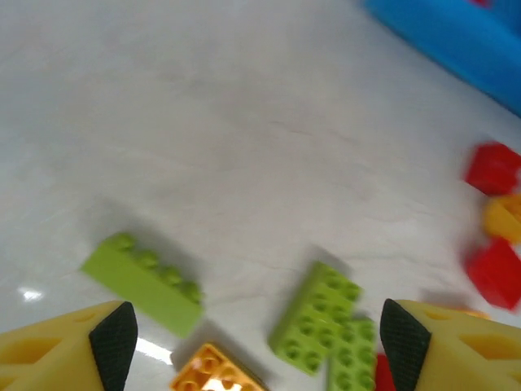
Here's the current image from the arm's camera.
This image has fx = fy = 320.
If the picture were mirrored vertically, on which side of the small green lego located at (353, 354) would the red lego located at (494, 164) show up, left or right?
right

Should the camera swing right or left to carry the red lego located at (494, 164) away from the centre of the view?
left

Plotting raw top-origin pixel (x, y) centers on a standard y-up chart, which point sits nearer the chart's top, the green brick located at (129, 270) or the red lego located at (494, 164)?
the green brick

Sorting objects by depth in ascending order, with depth measured from the camera, which comes last, the red lego located at (494, 164) or the green brick located at (129, 270)?
the red lego

Swiping the small green lego located at (353, 354) away from the gripper: right or left, from the camera's view?
right

If two balls were rolled at equal speed straight from the camera, one to the red lego located at (494, 164) and one to the green brick located at (129, 270), which object would be hit later, the red lego located at (494, 164) or the green brick located at (129, 270)?
the red lego

